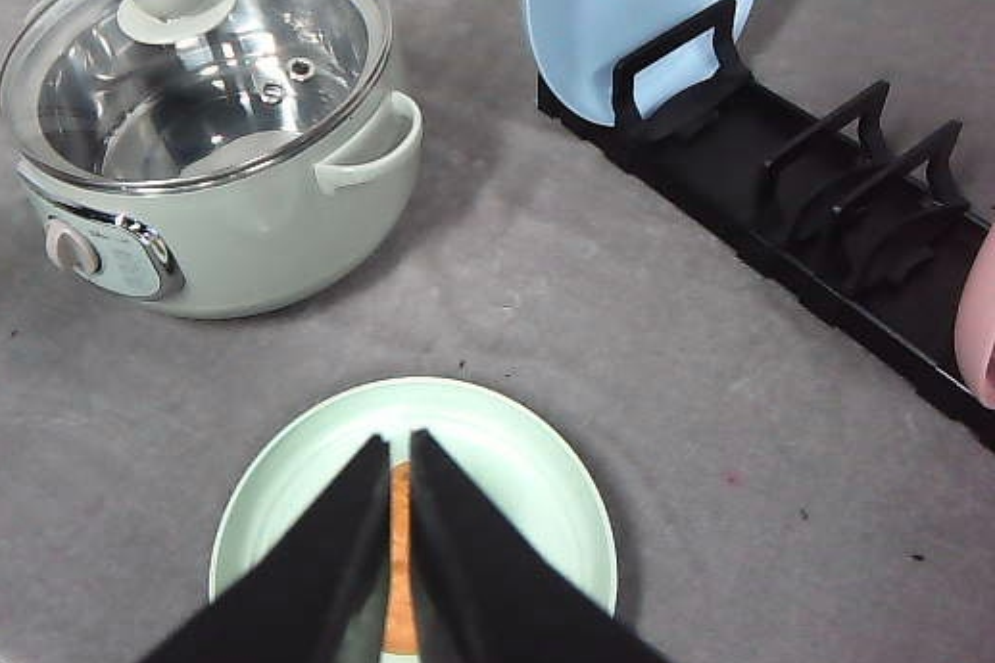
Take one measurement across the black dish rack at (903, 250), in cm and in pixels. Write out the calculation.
Physical size ~ 12.3 cm
Edges: (761, 271), (882, 110)
Size in the image = sqrt((882 - 761)**2 + (271 - 110)**2) = 201 px
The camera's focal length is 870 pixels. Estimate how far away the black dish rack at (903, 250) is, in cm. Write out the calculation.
Depth = focal length * physical size / size in the image = 870 * 12.3 / 201 = 53.2 cm
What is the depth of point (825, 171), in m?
0.555
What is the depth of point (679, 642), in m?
0.411
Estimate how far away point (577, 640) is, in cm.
7.3
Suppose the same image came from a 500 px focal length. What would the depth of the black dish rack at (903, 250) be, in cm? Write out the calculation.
Depth = focal length * physical size / size in the image = 500 * 12.3 / 201 = 30.6 cm
